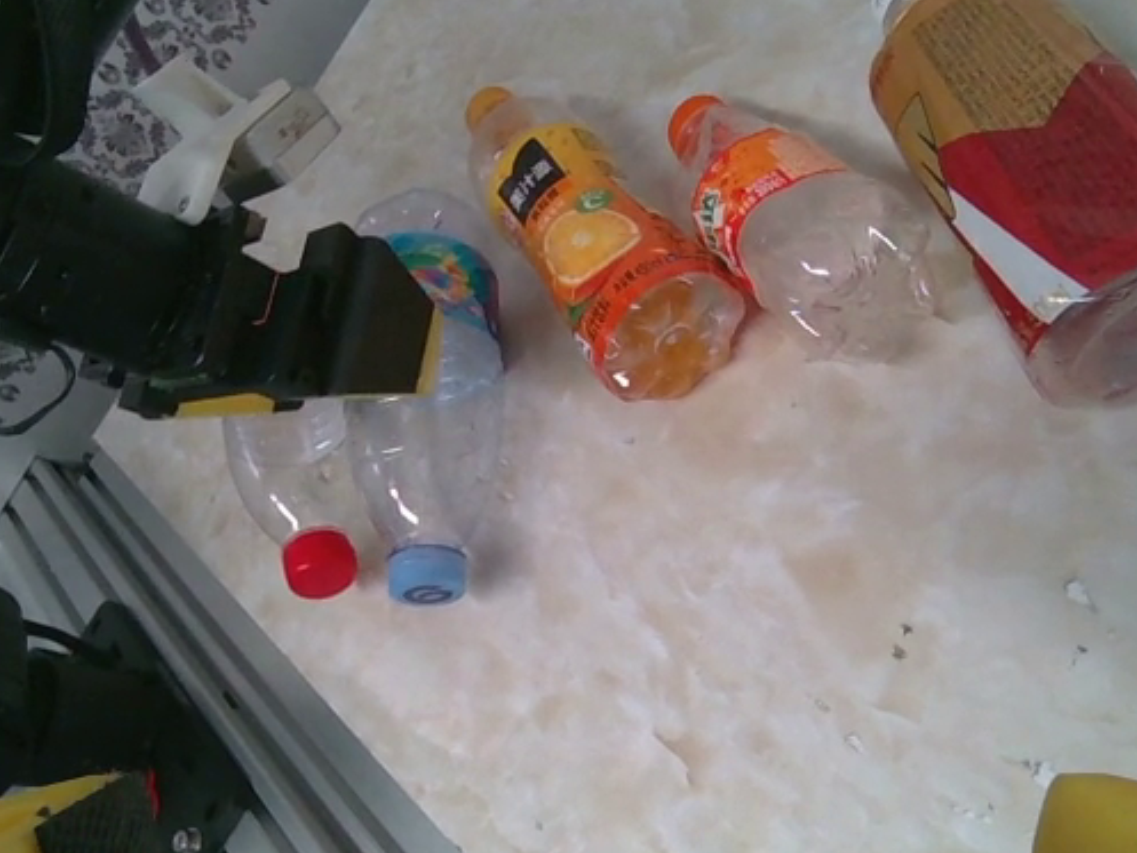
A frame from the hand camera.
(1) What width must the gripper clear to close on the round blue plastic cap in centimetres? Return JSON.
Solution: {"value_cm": 3.1}
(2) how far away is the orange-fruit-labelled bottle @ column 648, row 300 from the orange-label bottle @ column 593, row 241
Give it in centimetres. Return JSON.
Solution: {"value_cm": 4.0}
